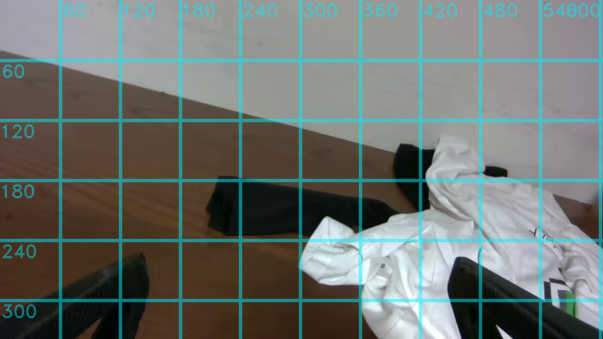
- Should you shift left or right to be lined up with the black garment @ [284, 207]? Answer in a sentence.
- Aligning the TCP with the black garment @ [284, 207] requires a shift to the left.
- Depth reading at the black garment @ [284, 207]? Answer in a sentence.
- Along the camera's viewing axis, the black garment @ [284, 207] is 360 millimetres out.
